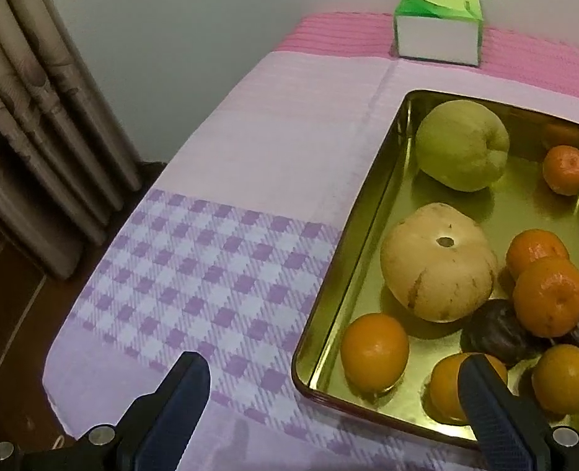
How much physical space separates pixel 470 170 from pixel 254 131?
20.3 centimetres

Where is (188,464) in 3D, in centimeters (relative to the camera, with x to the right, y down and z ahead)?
(-6.2, 13.1, 18.8)

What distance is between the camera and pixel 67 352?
0.250 meters

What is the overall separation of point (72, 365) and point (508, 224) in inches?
13.13

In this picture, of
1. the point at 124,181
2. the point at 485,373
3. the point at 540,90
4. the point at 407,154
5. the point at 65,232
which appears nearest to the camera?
the point at 485,373

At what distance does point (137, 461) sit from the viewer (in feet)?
0.214

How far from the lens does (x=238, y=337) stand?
23.0cm

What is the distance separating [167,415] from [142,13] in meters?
0.788

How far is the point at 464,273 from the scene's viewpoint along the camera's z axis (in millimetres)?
169

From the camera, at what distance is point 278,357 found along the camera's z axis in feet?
0.712

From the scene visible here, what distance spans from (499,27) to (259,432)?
1.768 ft

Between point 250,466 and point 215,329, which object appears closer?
point 250,466

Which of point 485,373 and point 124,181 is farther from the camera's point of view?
point 124,181

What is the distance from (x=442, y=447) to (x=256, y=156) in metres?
0.264

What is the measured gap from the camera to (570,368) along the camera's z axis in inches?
5.55

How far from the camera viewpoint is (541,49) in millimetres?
366

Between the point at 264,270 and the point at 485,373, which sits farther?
the point at 264,270

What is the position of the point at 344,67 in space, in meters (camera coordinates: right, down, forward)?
(0.057, -0.188, 0.394)

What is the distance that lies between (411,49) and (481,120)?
0.202 meters

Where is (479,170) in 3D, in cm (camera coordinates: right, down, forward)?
(12.3, -4.4, 22.4)

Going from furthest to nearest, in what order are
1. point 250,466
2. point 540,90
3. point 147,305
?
point 540,90, point 147,305, point 250,466

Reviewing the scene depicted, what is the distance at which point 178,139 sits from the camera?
945 mm

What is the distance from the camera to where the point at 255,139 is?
1.128 feet
